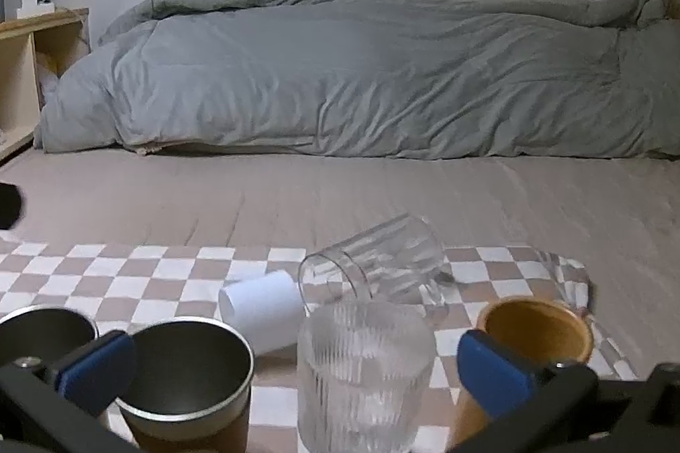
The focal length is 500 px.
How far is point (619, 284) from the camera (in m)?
0.612
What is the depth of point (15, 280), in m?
0.505
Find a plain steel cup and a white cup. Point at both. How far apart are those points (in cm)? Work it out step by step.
Plain steel cup: pixel (35, 342), depth ≈ 29.9 cm
White cup: pixel (261, 310), depth ≈ 39.1 cm
Offset across the image ≈ 15.0 cm
Depth offset = 39.1 − 29.9 = 9.2 cm
Straight-line distance = √(offset across the image² + depth offset²) = √(15.0² + 9.2²) = 17.6 cm
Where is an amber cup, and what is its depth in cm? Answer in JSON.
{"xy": [535, 339], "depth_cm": 28.4}
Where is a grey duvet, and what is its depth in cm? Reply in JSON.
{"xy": [384, 74], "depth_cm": 112.0}
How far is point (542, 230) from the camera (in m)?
0.775
